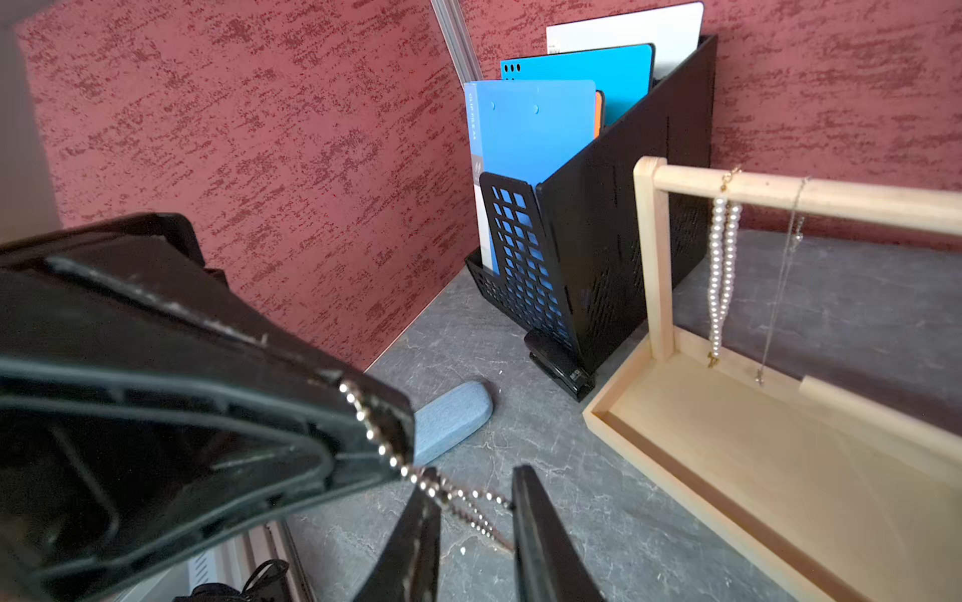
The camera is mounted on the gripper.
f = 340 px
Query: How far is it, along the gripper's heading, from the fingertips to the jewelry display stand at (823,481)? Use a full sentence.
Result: The jewelry display stand at (823,481) lies ahead of the gripper tips, along the gripper axis, by 135 millimetres.
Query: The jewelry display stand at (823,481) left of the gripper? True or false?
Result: False.
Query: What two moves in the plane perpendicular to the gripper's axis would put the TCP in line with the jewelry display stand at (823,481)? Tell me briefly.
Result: Move 303 millimetres to the right and 180 millimetres down.
